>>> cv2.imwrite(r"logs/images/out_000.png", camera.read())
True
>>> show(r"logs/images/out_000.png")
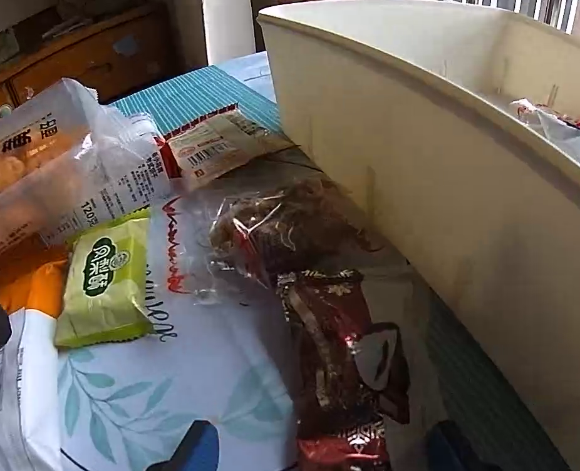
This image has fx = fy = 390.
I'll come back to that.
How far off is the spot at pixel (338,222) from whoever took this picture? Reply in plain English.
That's 16.5 cm.
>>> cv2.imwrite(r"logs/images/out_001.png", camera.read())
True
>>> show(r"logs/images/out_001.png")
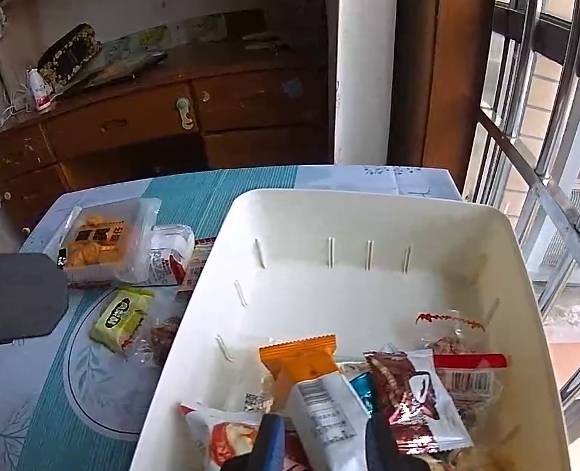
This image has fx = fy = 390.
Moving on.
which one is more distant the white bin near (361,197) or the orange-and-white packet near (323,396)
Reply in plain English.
The farther one is the white bin.
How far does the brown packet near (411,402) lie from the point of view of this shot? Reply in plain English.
The camera is 20.4 cm from the brown packet near (411,402).
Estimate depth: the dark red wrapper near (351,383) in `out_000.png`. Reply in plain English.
11.2 cm or so.
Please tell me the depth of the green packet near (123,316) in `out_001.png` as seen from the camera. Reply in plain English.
Estimated at 34.7 cm.
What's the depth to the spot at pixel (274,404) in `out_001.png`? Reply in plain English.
22.6 cm from the camera.
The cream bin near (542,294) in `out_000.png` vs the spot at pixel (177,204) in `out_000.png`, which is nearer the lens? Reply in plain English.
The cream bin near (542,294) in `out_000.png`, it seems.
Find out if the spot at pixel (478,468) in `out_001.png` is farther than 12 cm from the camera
Yep.
